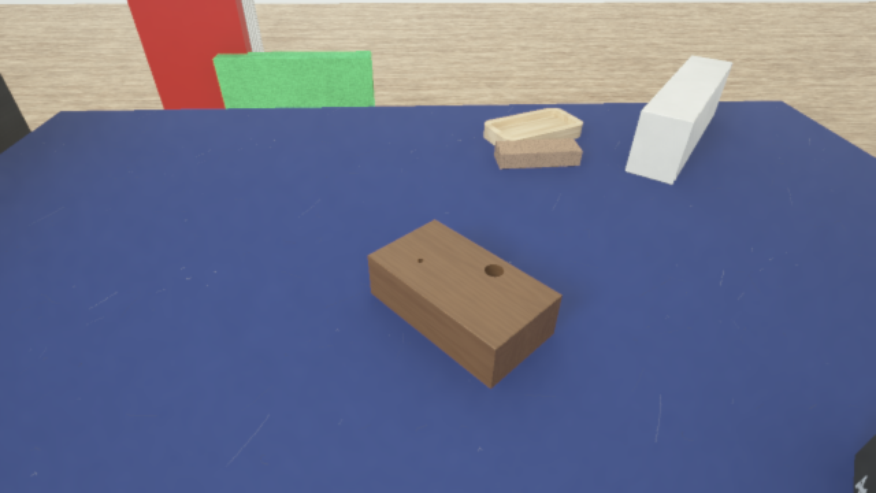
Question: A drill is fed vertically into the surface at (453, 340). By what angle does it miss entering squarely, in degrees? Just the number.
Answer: 90

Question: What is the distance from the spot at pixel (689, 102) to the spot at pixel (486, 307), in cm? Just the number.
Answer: 33.2

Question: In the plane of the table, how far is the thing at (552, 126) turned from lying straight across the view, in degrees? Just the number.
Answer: 27

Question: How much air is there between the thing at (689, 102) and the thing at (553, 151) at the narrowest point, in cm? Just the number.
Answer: 4.5

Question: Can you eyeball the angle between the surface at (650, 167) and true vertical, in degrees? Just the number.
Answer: 0

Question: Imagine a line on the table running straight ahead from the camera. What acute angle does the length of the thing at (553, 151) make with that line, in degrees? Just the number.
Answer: 84

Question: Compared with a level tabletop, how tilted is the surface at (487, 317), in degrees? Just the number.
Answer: 0

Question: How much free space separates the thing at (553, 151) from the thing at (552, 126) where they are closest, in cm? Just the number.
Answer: 0.5

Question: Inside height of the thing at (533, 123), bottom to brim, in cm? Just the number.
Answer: 0.8

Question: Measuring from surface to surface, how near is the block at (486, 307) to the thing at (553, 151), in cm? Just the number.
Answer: 15.5

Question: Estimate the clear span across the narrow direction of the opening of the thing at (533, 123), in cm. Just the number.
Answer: 4.2

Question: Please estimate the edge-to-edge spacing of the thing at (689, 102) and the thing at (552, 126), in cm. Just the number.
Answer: 6.8

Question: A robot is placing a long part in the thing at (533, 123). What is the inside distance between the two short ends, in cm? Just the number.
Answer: 9.1

